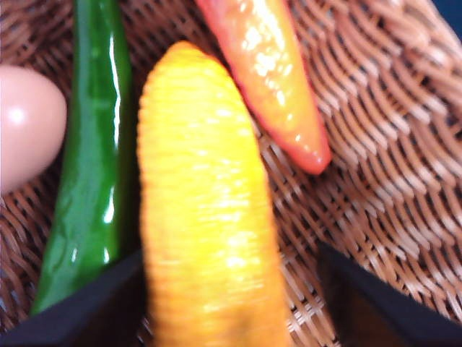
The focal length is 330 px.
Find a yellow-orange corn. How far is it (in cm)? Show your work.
Location: (206, 217)
Edges: (142, 204), (269, 190)
Size in pixels = sqrt((269 - 142)^2 + (204 - 190)^2) = 128 px
Real size: about 4.2 cm
Distance from the camera = focal length * real size / size in pixels = 330 * 4.2 / 128 = 10.8 cm
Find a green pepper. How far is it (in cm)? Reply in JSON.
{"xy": [90, 160], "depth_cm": 11.9}
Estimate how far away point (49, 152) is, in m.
0.13
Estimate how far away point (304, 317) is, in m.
0.14
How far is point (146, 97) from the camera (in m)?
0.11
